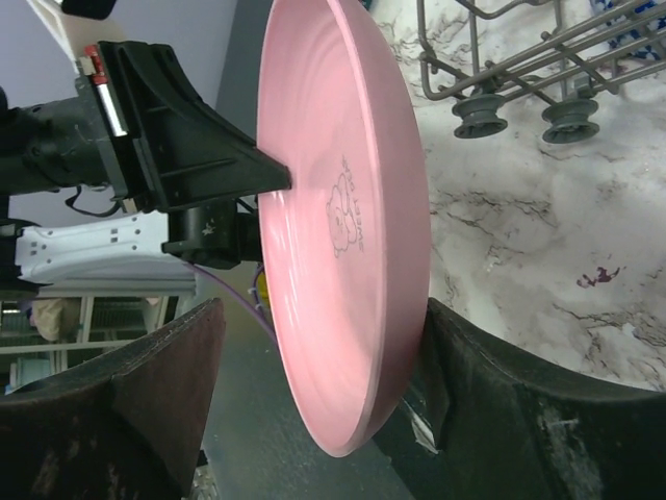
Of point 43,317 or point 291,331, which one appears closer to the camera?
point 291,331

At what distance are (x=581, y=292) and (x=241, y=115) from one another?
0.50m

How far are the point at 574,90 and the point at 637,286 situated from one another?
120 millimetres

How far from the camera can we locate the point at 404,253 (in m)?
0.10

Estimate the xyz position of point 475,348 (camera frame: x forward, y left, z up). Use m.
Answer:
(0.093, -0.032, -0.022)

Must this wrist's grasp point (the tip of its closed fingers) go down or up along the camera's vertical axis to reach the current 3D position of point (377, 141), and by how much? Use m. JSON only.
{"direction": "up", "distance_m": 0.047}

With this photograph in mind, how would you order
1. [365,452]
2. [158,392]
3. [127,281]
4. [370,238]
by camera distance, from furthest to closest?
[127,281] → [365,452] → [370,238] → [158,392]

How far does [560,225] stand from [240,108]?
481 mm

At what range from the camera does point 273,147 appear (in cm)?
26.0

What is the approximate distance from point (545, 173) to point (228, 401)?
598 millimetres

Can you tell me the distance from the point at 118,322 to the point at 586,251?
2.75m

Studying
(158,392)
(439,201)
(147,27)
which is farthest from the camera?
(147,27)

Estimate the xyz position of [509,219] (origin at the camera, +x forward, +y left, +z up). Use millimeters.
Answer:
(299, -128, 25)

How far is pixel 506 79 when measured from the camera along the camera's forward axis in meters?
0.22

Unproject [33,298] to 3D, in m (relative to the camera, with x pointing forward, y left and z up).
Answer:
(0.536, 0.402, -0.060)

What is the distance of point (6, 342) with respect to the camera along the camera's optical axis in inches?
88.04

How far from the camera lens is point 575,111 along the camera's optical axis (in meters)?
0.23

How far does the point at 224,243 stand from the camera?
46.0 cm

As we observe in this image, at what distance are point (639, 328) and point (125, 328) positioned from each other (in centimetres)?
276.5

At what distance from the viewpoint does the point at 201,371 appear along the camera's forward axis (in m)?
0.12

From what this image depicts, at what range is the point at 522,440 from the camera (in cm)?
6.5

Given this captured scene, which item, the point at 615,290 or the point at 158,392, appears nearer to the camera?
the point at 158,392

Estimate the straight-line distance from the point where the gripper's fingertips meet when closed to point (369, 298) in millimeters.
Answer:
26

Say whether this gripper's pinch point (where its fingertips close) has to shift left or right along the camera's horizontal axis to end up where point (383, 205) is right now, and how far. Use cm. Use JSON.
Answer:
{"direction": "right", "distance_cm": 1.7}

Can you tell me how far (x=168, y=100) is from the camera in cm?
24.0

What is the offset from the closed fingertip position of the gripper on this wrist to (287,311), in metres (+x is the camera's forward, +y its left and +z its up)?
(0.108, 0.025, -0.018)

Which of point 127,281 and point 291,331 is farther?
point 127,281
